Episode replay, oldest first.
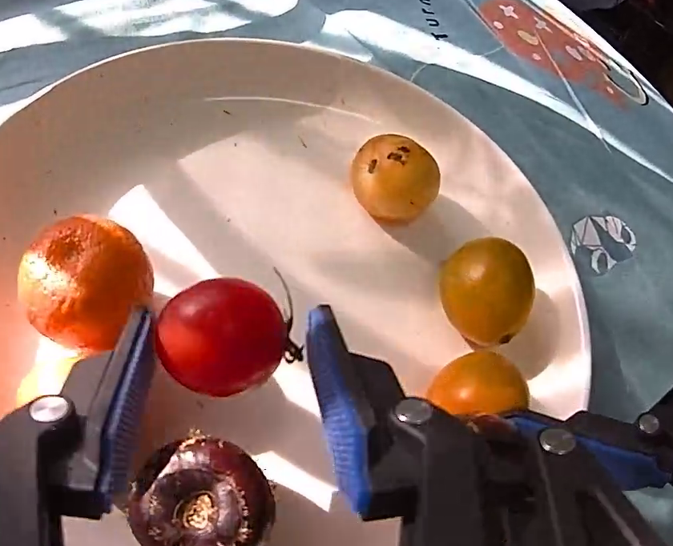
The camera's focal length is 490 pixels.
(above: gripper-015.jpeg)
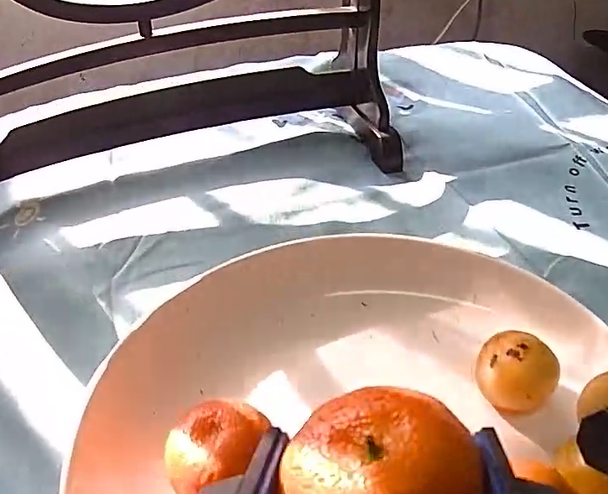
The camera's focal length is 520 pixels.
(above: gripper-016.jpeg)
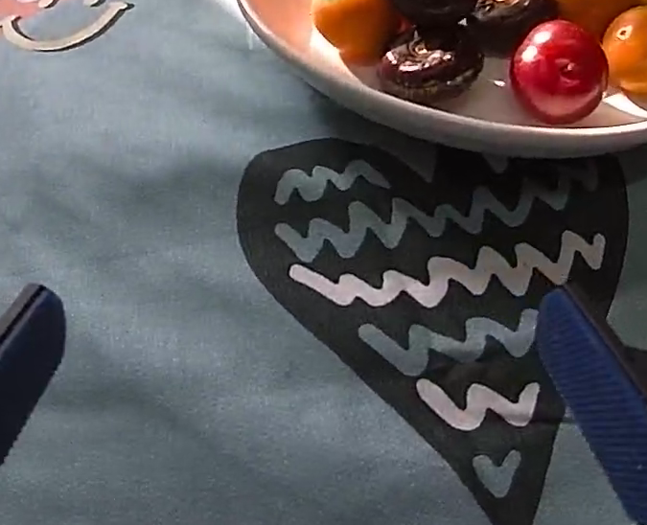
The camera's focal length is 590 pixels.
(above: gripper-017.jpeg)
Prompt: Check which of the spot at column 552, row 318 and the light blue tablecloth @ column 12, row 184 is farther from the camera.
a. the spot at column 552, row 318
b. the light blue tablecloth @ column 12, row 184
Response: b

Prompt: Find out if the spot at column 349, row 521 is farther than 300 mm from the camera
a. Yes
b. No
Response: b

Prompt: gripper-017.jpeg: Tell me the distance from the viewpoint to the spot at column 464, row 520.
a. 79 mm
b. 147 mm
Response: b

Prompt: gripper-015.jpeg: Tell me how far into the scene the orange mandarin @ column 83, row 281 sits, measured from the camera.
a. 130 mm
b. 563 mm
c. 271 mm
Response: a

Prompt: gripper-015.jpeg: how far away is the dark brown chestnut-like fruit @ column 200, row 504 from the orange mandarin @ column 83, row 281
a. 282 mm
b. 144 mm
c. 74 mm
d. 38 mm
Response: c

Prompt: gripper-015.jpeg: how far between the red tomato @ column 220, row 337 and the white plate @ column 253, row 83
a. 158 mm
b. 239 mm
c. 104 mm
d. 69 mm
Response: a

